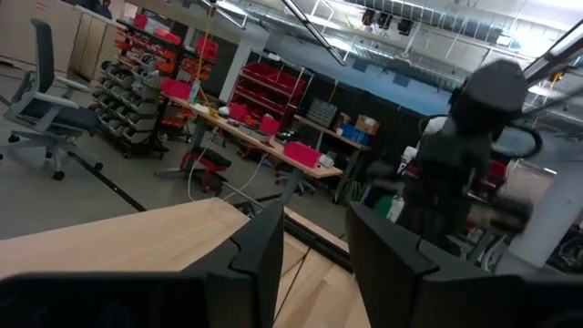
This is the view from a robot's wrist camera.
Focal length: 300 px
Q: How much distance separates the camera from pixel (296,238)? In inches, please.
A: Around 35.3 in.
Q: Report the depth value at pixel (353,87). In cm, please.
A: Around 477.0 cm.
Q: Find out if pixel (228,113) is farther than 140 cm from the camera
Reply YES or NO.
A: YES.
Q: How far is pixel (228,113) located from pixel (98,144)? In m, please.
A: Around 1.380 m.
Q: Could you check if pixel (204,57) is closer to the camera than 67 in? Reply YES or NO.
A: NO.
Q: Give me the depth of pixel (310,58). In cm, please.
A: Around 499.8 cm.
